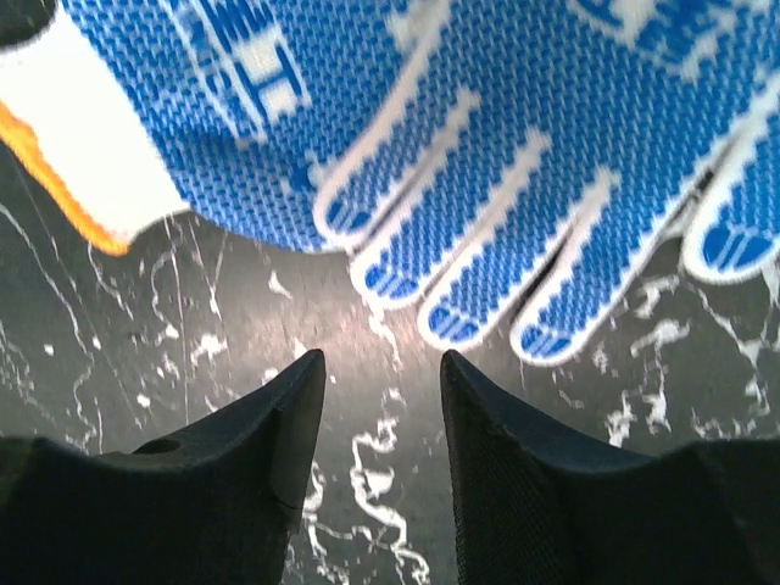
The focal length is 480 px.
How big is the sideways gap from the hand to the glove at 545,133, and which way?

5 cm to the right, approximately.

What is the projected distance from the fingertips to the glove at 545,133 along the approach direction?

Close to 5 cm.

